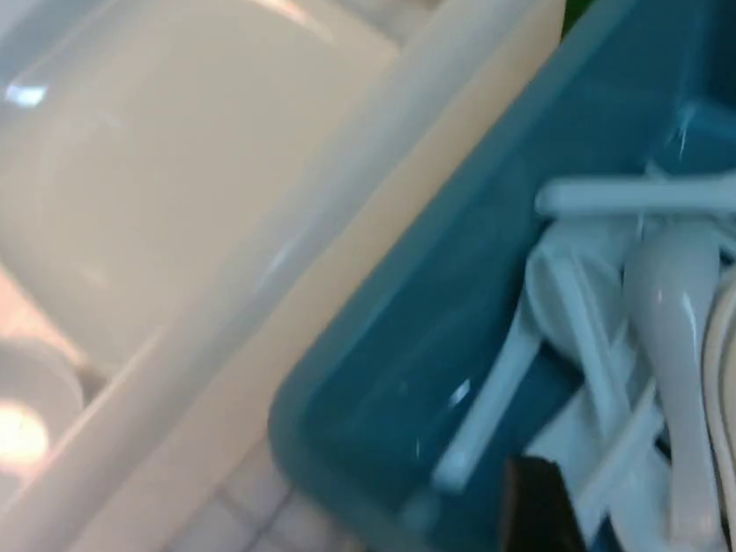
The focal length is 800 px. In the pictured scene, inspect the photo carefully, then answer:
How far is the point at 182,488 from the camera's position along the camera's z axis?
0.327 m

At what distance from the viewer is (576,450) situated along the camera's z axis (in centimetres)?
32.1

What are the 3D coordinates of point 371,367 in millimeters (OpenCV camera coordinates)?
(1, 34, 296)

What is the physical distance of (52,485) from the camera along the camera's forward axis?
24.0 centimetres

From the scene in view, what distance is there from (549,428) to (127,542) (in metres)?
0.181

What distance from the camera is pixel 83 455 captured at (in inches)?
9.52

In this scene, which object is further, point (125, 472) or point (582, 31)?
point (582, 31)

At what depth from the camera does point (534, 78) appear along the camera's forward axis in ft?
1.006

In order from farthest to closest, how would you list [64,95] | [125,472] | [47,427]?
[64,95], [47,427], [125,472]

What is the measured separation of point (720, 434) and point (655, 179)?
0.130 meters

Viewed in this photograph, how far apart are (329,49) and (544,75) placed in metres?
0.169

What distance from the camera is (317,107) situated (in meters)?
0.431

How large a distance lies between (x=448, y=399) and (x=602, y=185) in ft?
0.374

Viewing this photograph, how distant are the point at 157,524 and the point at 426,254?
164 millimetres

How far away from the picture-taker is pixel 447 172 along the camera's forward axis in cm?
30.7

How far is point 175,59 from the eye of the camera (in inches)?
18.60

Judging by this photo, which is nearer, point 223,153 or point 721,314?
point 721,314

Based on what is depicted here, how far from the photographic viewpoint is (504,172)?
301 millimetres

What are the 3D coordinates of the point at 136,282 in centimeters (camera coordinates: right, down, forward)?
(-11.9, 0.4, 41.7)

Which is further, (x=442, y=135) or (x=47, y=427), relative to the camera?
(x=47, y=427)

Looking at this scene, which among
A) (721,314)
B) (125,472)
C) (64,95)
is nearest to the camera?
(125,472)

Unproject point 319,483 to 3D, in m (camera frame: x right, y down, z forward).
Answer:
(-0.017, 0.073, 0.277)

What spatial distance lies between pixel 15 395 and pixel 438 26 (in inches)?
10.52
